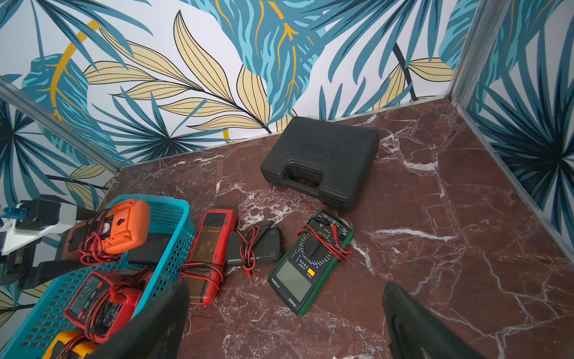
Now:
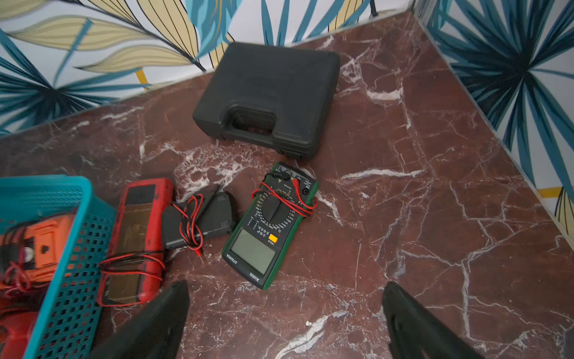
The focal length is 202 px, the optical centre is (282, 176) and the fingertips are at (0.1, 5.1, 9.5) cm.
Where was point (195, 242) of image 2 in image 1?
[249, 263]
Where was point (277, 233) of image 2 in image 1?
[315, 268]
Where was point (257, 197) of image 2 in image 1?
[301, 236]
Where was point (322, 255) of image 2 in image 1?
[353, 298]
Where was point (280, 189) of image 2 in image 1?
[321, 232]
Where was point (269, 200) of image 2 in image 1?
[311, 240]
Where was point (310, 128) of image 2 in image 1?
[350, 187]
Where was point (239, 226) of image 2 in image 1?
[284, 257]
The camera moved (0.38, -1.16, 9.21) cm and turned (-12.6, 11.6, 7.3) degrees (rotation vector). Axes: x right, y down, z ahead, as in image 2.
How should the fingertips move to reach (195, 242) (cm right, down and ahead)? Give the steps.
In image 1: (249, 263)
Lens distortion: small
Without the rotation = (249, 263) rotated by (12.6, -11.6, -7.3) degrees = (217, 223)
Parallax in x = 217 - 195 = 22 px
Pixels from centre = 217 - 282 = -65 px
Depth = (focal length × move right - pixels from centre × move ahead) / parallax = (202 × 0.38 - (-65) × 9.21) / 22 = (76.76 - (-598.65)) / 22 = 675.41 / 22 = 30.7 cm
Right of the camera ≈ -13.2 cm
Down from the camera ≈ 9.3 cm
Offset = (right, down, depth) - fingertips = (-13.2, 9.3, 30.7) - (0.1, 5.1, 9.5) = (-13.3, 4.2, 21.2) cm
Between the fingers? no
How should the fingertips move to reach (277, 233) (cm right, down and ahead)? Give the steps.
In image 1: (315, 268)
Lens distortion: small, but non-square pixels can throw off triangulation
Depth ≈ 30.1 cm
Right of the camera ≈ -0.7 cm
Down from the camera ≈ 7.8 cm
Offset = (right, down, depth) - fingertips = (-0.7, 7.8, 30.1) - (0.1, 5.1, 9.5) = (-0.8, 2.7, 20.6) cm
Between the fingers? no
